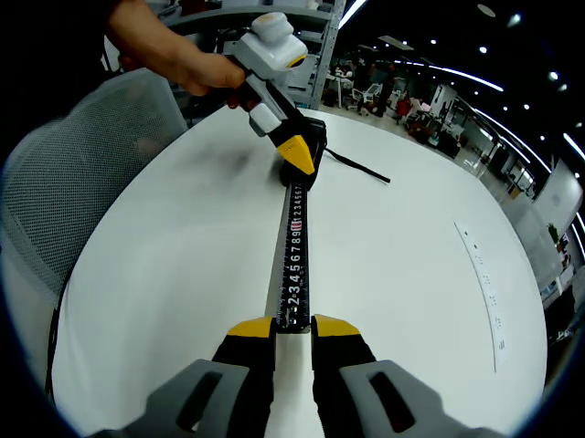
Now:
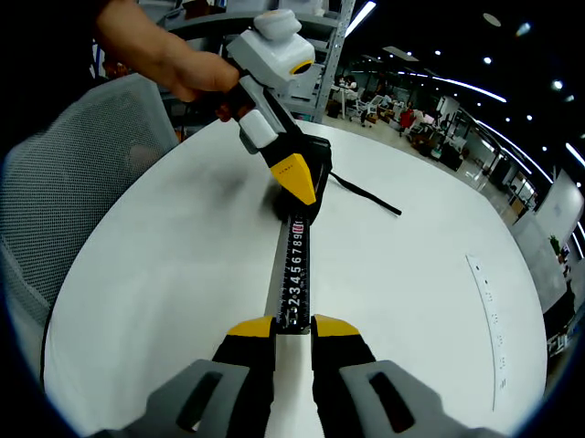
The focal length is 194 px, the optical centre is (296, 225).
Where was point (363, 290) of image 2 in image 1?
[357, 240]
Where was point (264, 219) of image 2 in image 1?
[269, 187]
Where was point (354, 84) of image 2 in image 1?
[350, 73]
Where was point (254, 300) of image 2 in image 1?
[263, 245]
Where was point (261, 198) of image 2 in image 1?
[267, 171]
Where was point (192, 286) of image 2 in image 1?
[208, 237]
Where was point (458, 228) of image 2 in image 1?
[448, 201]
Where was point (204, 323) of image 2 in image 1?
[219, 265]
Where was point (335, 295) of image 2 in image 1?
[332, 242]
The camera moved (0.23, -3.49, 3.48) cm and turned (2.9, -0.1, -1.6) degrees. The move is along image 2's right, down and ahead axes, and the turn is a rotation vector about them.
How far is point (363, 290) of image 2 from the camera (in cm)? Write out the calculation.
Same point in image 1: (357, 240)
Lens distortion: too large to triangulate
Estimated depth ≈ 17.5 cm
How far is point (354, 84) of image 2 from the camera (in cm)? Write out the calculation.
Same point in image 1: (350, 73)
Lens distortion: too large to triangulate
Estimated depth ≈ 349.8 cm
